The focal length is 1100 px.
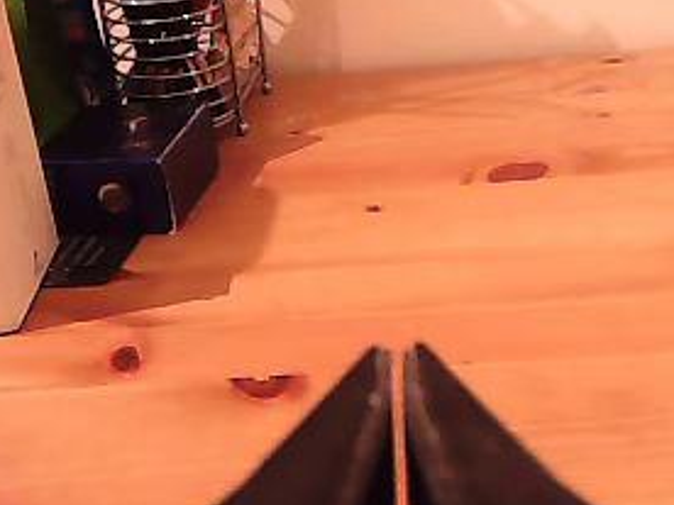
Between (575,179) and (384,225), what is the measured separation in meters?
0.116

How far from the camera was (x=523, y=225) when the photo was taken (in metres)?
0.589

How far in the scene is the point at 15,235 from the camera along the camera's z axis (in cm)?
54.8

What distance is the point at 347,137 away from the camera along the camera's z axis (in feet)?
2.468

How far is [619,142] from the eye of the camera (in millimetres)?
674

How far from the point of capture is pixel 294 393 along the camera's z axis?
47.5 cm

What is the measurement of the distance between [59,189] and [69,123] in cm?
6.5

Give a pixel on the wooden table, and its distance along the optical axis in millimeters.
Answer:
[636,250], 544 millimeters

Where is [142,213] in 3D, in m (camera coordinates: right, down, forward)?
(-0.107, -0.022, 0.614)

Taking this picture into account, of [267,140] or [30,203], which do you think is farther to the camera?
[267,140]

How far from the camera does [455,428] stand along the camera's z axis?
11.0 centimetres

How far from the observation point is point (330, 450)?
0.347ft

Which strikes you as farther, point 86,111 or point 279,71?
point 279,71

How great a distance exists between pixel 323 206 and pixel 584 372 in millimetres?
235

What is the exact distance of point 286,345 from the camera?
51.3 cm

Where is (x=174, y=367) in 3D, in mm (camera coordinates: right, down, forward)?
(-74, 52, 512)

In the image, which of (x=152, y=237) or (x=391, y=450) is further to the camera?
(x=152, y=237)

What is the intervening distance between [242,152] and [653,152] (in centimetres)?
27.2
